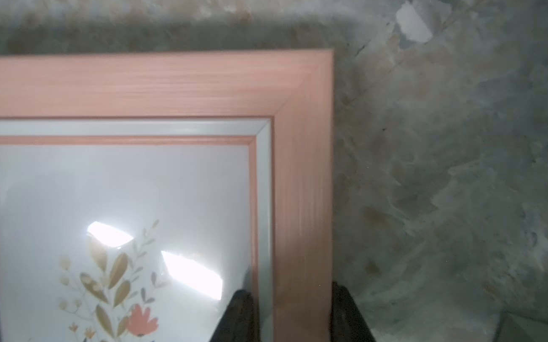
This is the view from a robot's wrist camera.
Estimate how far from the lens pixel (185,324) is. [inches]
Pixel (185,324) sits about 4.0 inches away.
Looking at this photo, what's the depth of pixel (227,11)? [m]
Somewhere near 0.087 meters.
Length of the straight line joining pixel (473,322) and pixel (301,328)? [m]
roughly 0.064 meters
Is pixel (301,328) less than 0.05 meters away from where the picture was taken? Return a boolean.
False
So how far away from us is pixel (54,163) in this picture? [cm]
9.7 centimeters, roughly.
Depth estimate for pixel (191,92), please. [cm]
The depth is 7.6 centimeters.
